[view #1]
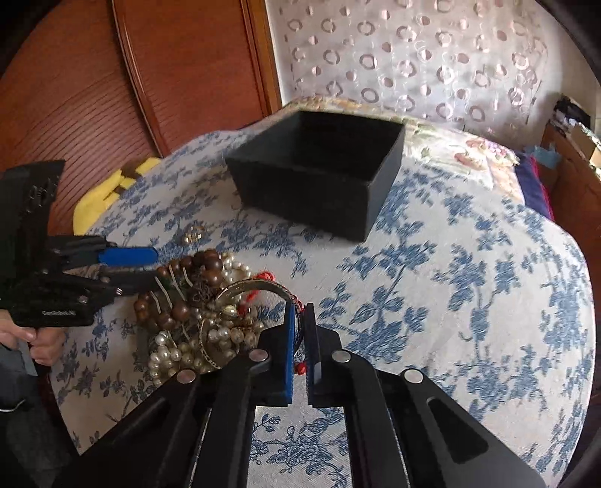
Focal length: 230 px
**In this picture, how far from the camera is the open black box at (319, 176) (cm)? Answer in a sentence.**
From the lens, the open black box at (319, 176) is about 14.4 cm away.

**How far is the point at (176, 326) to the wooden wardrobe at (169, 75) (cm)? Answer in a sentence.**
In the real scene, the point at (176, 326) and the wooden wardrobe at (169, 75) are separated by 101.0 cm, point to point.

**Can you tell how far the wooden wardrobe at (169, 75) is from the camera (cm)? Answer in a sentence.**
The wooden wardrobe at (169, 75) appears at a camera distance of 61.3 cm.

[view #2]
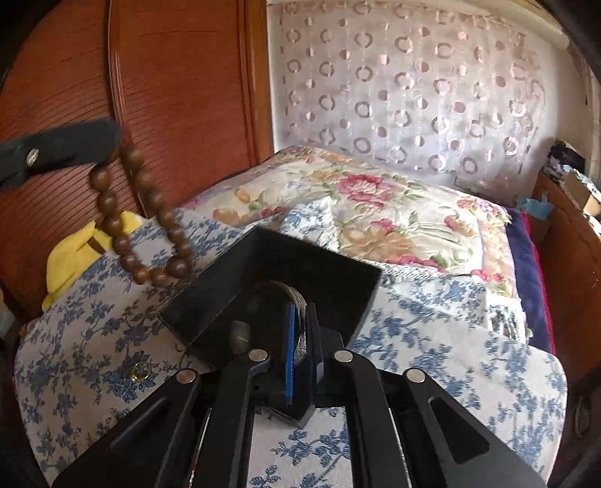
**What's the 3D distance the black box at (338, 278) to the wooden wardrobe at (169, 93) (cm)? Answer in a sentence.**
The wooden wardrobe at (169, 93) lies at a distance from the black box at (338, 278) of about 98.4 cm.

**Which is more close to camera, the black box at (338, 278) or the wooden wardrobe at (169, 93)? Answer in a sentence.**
When the black box at (338, 278) and the wooden wardrobe at (169, 93) are compared by distance to the camera, the closer is the black box.

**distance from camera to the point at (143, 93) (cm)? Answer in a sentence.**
Along the camera's viewing axis, the point at (143, 93) is 55.9 cm out.

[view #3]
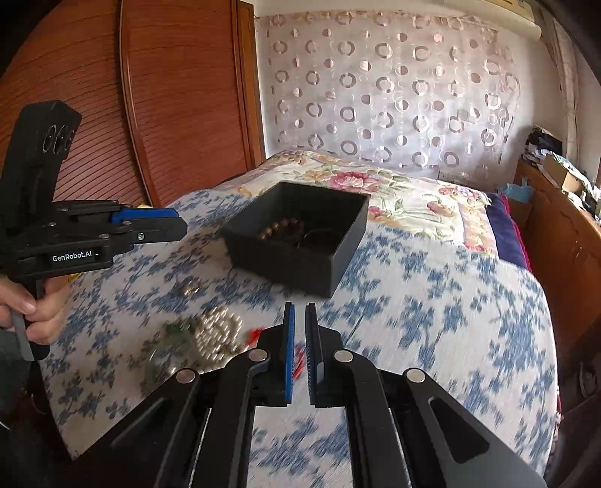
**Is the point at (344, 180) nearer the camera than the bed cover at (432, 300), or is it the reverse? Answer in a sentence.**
Of the point at (344, 180) and the bed cover at (432, 300), nearest the camera position is the bed cover at (432, 300).

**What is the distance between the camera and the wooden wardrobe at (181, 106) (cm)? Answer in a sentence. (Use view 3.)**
The camera's distance to the wooden wardrobe at (181, 106) comes out to 79.5 cm.

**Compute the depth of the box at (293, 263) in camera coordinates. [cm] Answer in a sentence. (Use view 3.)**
The depth at the box at (293, 263) is 21.1 cm.

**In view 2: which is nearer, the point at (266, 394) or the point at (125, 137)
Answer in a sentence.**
Weighing the point at (266, 394) against the point at (125, 137) for camera distance, the nearer is the point at (266, 394).

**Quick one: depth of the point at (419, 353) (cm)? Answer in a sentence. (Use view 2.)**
The point at (419, 353) sits 16.9 cm from the camera.

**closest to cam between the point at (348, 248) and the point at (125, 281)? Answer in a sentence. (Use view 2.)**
In the comparison between the point at (348, 248) and the point at (125, 281), the closer to the camera is the point at (125, 281).

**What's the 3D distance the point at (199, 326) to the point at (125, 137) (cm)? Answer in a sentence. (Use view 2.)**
The point at (199, 326) and the point at (125, 137) are 82.7 cm apart.

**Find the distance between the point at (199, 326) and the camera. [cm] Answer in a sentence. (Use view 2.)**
Along the camera's viewing axis, the point at (199, 326) is 18.8 cm out.

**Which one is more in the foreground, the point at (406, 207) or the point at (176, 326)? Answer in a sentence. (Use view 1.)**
Of the point at (406, 207) and the point at (176, 326), nearest the camera position is the point at (176, 326).

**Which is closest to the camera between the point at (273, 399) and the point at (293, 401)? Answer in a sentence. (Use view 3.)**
From the camera's viewpoint, the closer of the point at (273, 399) and the point at (293, 401) is the point at (273, 399).

